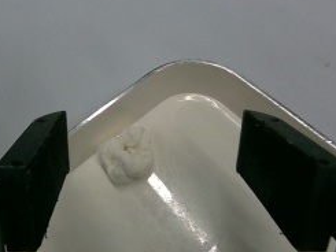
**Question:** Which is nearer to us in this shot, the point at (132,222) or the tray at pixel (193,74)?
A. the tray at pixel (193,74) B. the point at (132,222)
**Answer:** B. the point at (132,222)

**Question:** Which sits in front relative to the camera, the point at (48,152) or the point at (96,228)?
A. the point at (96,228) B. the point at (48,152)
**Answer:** B. the point at (48,152)

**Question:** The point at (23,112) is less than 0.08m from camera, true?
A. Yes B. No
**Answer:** B. No

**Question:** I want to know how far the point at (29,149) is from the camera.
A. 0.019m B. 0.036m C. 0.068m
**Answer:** C. 0.068m

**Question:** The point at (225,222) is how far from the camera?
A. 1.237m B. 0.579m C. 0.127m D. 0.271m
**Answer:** C. 0.127m

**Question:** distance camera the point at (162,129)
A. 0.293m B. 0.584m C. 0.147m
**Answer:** C. 0.147m

